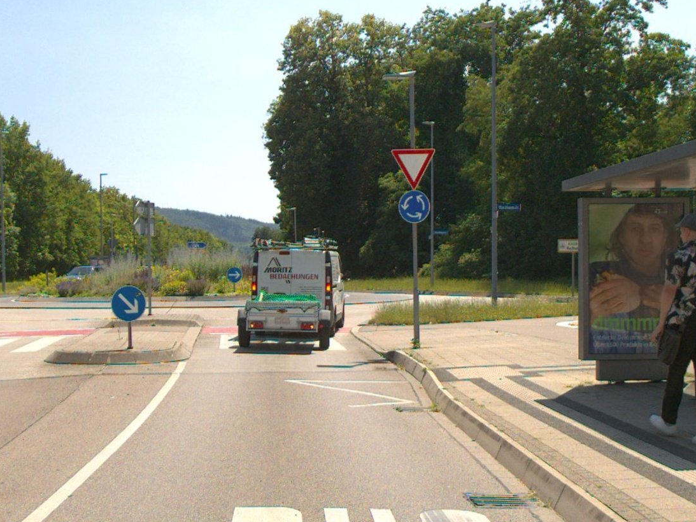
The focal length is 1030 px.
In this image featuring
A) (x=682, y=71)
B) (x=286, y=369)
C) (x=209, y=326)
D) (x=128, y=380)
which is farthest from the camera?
(x=682, y=71)

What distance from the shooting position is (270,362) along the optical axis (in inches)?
694

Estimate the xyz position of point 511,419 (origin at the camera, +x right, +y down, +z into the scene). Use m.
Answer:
(1.59, 1.47, 10.07)

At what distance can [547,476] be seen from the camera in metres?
7.47

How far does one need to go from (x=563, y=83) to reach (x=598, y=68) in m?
2.54

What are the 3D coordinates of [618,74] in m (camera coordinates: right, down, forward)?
(15.75, -10.34, 60.60)

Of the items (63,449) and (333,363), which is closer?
(63,449)

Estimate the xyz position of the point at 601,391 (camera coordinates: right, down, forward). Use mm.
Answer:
(2908, 1435, 11896)

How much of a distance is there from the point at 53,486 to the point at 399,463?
9.34ft

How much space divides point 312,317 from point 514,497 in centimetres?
1191

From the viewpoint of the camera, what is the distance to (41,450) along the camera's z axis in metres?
8.82

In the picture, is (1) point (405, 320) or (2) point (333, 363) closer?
(2) point (333, 363)

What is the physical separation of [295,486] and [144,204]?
21.1m

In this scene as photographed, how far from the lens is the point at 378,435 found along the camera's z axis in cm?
1020

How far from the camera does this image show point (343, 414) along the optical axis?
1170cm

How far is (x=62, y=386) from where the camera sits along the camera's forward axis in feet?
45.9

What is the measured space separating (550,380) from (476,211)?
5605 cm

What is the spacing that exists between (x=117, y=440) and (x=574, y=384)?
5.85 metres

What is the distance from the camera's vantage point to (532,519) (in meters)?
6.75

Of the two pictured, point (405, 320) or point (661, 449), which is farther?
point (405, 320)

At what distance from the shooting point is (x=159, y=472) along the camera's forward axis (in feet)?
26.2

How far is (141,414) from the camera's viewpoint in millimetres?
11130

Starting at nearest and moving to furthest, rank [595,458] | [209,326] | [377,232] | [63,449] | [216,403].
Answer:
[595,458] < [63,449] < [216,403] < [209,326] < [377,232]
